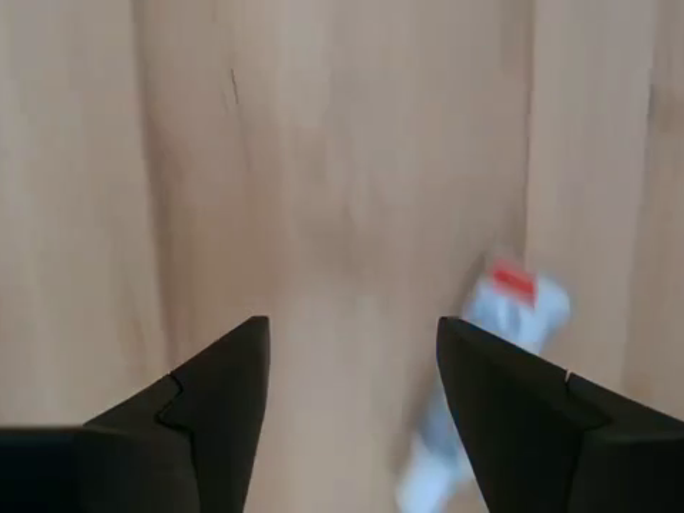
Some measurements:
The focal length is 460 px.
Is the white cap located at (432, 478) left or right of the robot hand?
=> right
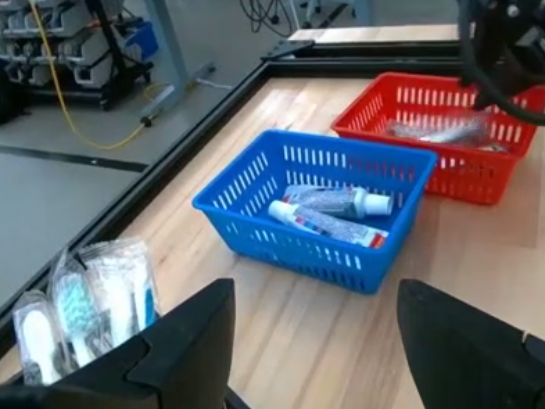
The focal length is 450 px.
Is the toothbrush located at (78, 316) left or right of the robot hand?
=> left
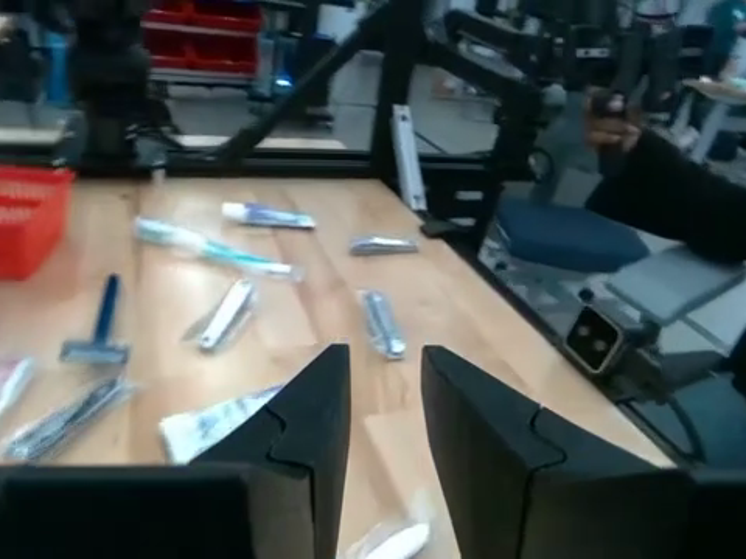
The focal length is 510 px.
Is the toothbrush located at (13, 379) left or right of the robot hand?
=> left
